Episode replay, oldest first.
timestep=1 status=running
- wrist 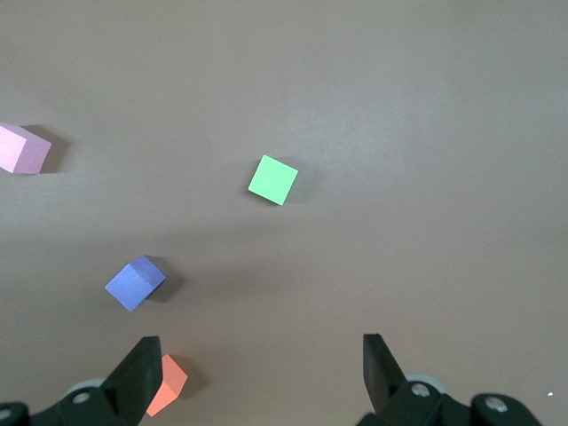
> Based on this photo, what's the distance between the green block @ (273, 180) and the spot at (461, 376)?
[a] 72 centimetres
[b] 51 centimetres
b
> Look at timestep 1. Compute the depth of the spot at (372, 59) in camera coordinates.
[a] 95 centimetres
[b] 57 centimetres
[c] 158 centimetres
b
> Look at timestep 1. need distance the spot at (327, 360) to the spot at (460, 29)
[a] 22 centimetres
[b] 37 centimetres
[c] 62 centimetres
c
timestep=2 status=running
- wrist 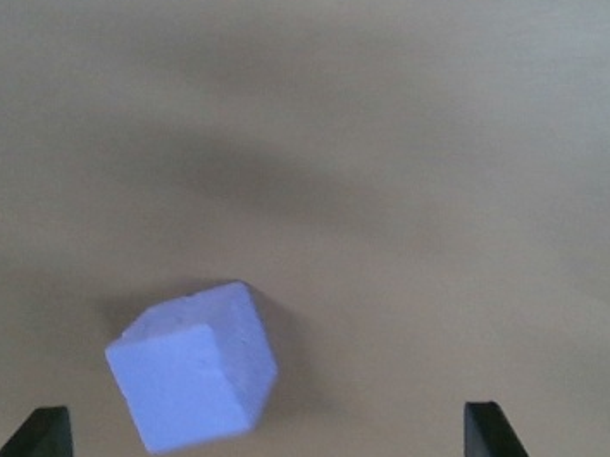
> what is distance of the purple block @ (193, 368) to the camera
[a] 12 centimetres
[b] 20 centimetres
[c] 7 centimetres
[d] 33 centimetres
d
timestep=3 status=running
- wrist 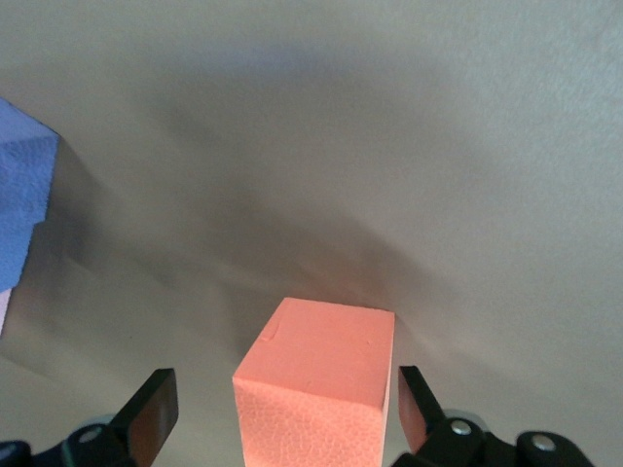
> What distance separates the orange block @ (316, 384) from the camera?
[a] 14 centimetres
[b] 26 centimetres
a
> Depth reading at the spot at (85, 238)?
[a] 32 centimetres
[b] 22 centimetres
b
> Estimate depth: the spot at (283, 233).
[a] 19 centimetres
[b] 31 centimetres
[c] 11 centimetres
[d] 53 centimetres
a
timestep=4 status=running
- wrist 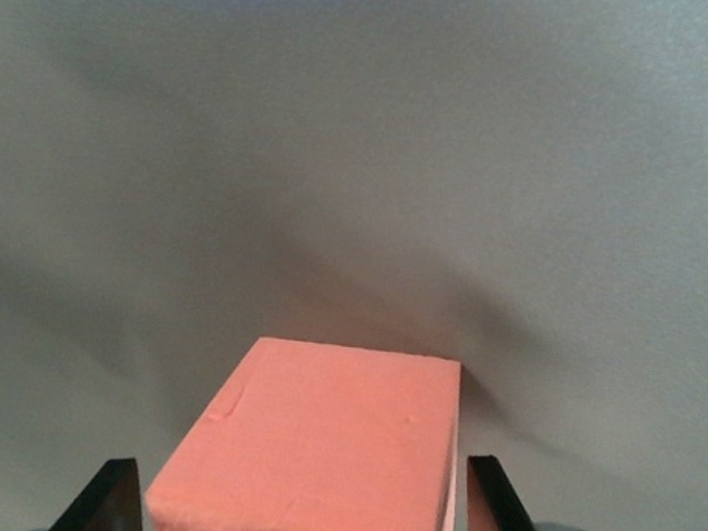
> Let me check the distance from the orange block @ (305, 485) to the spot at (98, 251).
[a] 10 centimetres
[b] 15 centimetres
a
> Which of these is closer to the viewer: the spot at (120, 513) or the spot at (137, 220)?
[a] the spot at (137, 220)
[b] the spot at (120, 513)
b
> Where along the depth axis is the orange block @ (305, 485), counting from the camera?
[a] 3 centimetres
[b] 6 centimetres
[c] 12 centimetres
c
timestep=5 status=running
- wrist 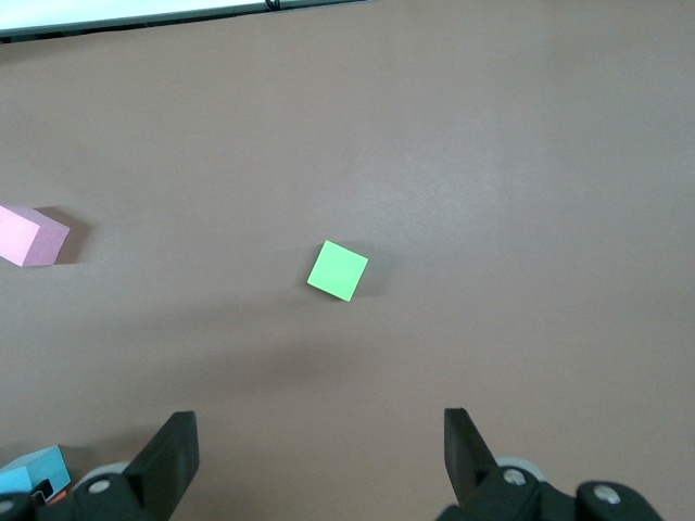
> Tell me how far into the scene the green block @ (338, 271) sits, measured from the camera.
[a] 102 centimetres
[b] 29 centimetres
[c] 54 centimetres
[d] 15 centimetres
c
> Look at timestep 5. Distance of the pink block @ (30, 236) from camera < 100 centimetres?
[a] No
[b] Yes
b
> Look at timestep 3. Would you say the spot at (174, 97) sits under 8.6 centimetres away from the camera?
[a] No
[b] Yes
a
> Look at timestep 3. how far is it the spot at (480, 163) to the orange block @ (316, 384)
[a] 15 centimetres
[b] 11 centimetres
b
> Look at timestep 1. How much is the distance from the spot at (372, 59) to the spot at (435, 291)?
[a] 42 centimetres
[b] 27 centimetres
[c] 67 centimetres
a
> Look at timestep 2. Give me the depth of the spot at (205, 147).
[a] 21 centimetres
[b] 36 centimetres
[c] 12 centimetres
b
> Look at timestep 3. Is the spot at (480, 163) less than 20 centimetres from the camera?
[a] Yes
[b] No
a
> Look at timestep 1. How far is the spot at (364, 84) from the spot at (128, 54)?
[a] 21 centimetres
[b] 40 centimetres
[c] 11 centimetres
b
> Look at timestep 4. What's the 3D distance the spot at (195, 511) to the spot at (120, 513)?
3 centimetres
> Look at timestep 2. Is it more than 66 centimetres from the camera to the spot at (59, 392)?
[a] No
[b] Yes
a
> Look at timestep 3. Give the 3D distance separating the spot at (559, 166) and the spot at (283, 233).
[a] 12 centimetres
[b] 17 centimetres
a
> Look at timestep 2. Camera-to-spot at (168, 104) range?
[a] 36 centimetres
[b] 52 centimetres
a
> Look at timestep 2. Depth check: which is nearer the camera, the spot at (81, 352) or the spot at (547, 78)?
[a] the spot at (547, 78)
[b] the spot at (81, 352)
a
